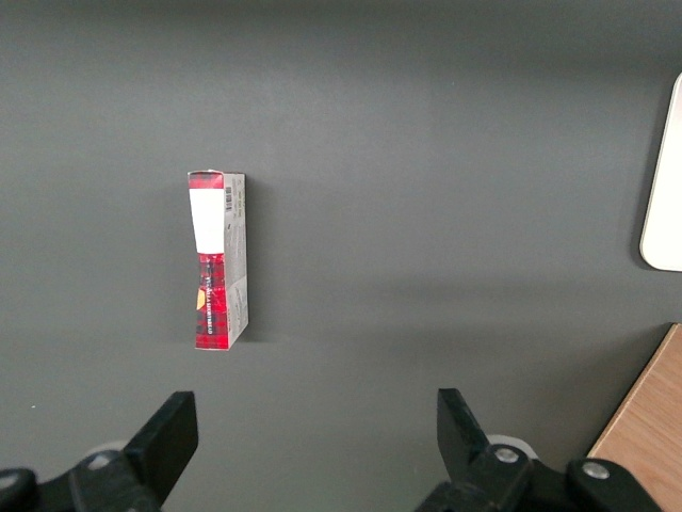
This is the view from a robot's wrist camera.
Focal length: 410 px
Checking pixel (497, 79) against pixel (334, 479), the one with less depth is pixel (497, 79).
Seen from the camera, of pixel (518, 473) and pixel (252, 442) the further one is pixel (252, 442).
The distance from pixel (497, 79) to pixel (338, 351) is 40.2cm.
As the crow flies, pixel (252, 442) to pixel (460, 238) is 41.7cm.
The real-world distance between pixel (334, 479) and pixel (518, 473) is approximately 60.1cm.
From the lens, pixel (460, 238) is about 53.9cm away.
